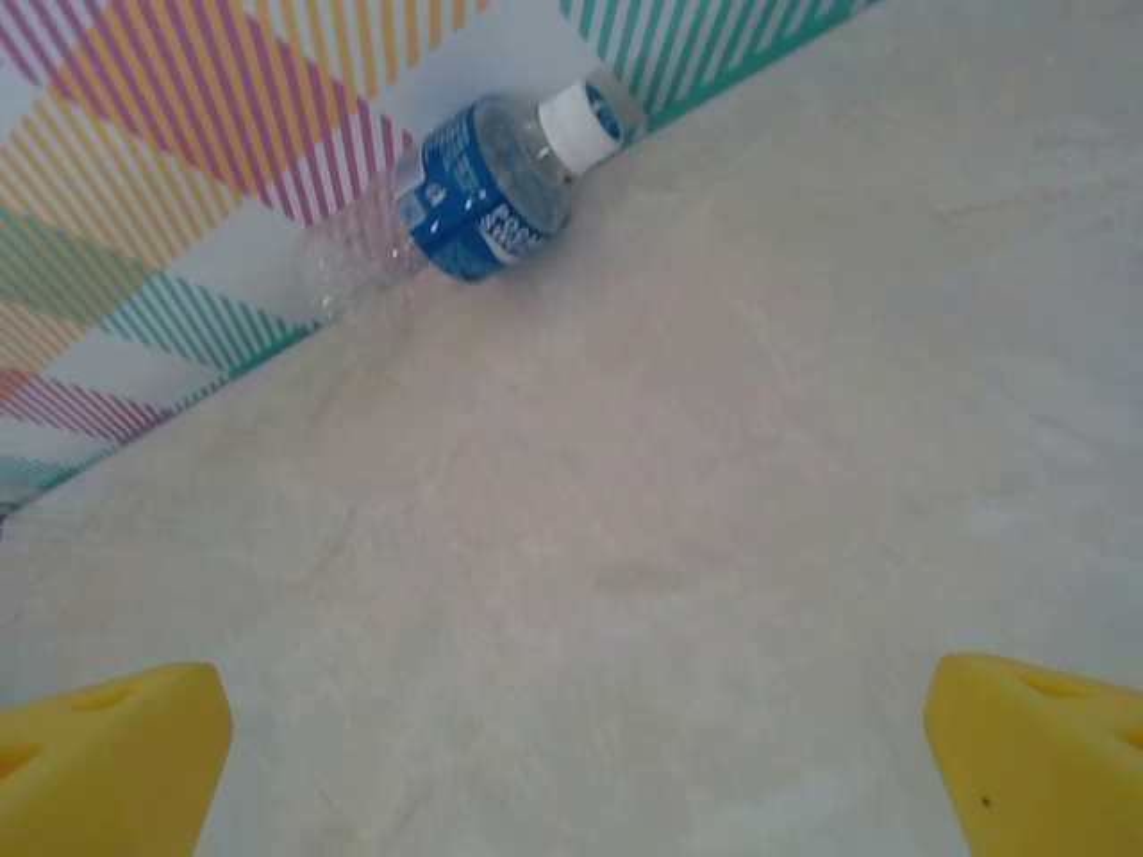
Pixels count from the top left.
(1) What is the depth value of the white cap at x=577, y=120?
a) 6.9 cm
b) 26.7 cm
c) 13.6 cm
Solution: b
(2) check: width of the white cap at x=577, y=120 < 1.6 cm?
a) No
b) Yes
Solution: a
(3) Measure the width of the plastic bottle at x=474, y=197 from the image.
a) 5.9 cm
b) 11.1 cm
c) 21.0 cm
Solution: a
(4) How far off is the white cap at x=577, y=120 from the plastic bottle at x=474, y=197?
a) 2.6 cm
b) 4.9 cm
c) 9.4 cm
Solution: b
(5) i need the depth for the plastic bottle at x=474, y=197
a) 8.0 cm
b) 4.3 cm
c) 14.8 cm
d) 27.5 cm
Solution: d
